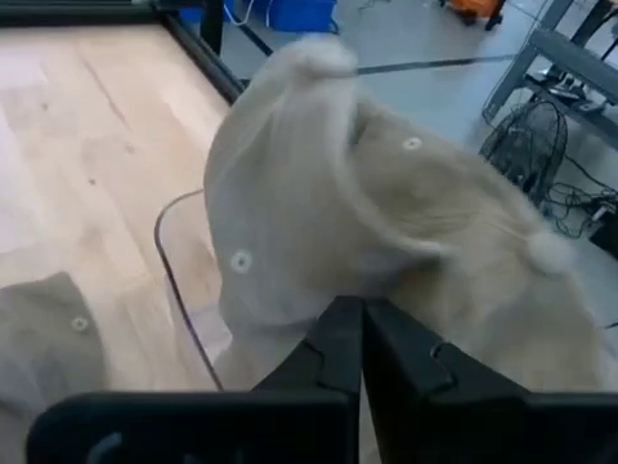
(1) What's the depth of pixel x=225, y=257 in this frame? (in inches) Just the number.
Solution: 6.1
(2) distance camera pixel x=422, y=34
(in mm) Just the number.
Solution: 3339
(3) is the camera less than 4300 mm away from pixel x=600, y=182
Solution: Yes
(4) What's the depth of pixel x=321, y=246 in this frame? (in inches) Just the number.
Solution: 4.9
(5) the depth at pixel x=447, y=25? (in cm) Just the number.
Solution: 363.3
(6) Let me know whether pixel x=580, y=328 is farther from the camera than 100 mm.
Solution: Yes
